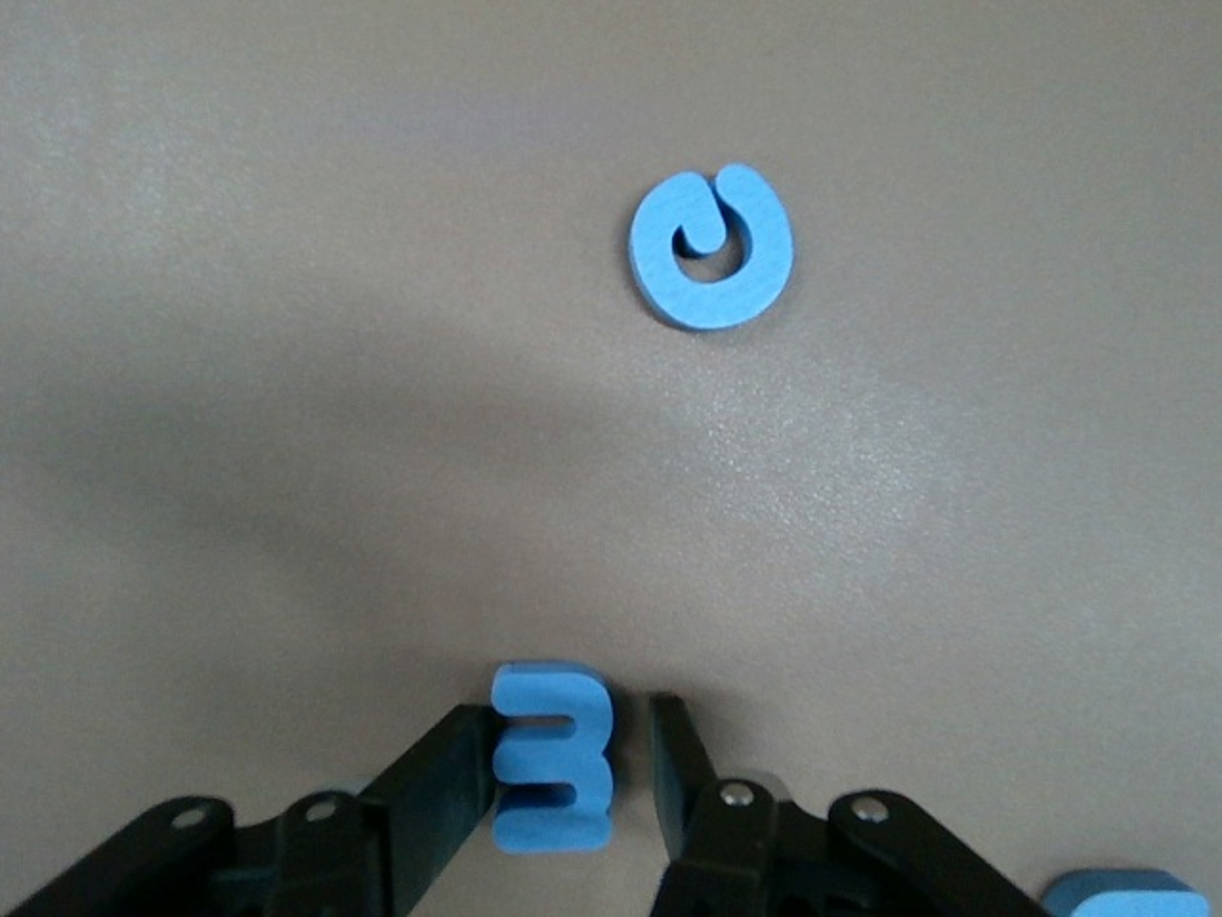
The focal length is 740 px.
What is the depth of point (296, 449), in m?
0.146
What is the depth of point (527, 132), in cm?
14.8
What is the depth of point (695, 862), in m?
0.093
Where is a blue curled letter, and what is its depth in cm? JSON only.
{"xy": [676, 218], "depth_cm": 14.5}
